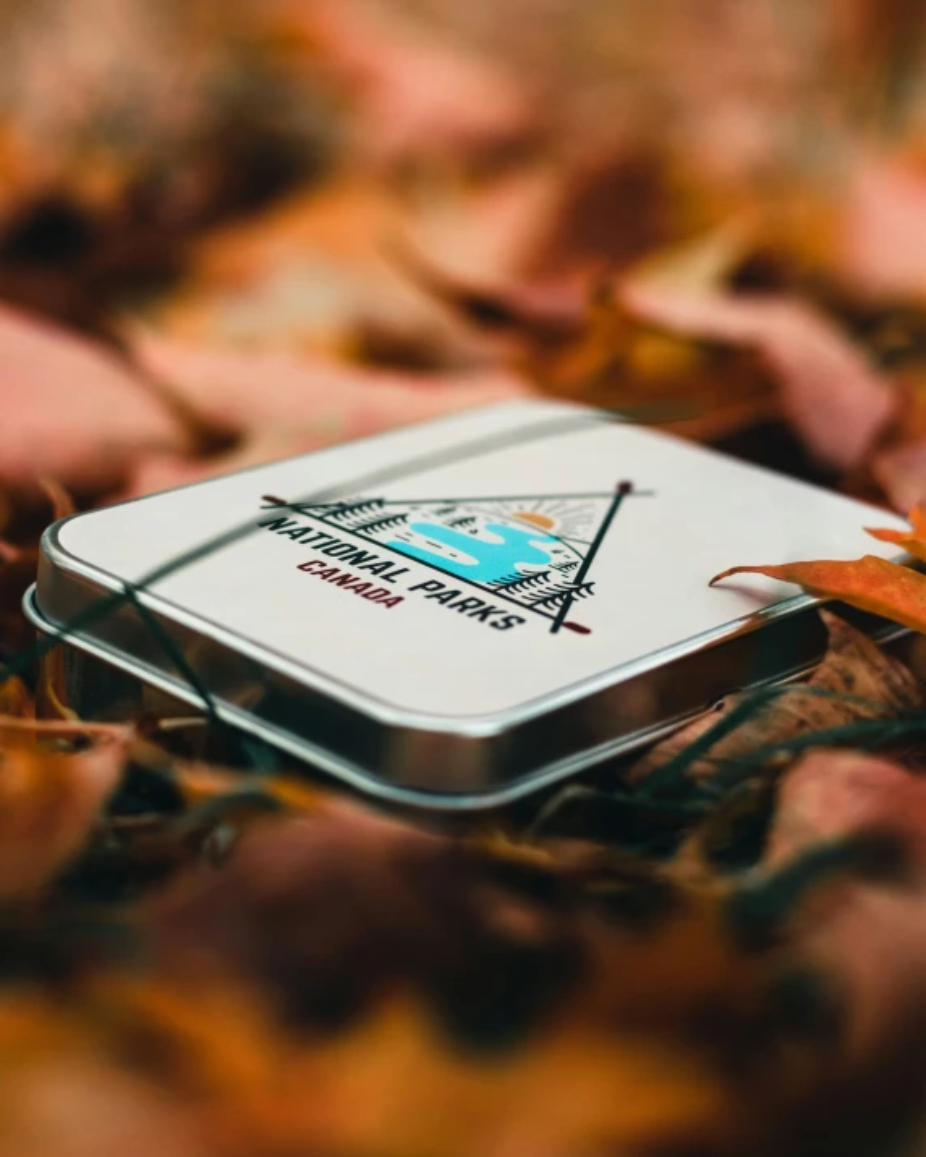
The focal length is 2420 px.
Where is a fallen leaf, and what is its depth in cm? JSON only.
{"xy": [295, 403], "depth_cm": 40.7}
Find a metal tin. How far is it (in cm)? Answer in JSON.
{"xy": [454, 597], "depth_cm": 30.0}
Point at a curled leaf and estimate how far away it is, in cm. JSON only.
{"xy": [792, 363], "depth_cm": 40.9}
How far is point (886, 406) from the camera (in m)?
0.401
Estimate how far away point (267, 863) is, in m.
0.258
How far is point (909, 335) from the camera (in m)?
0.480
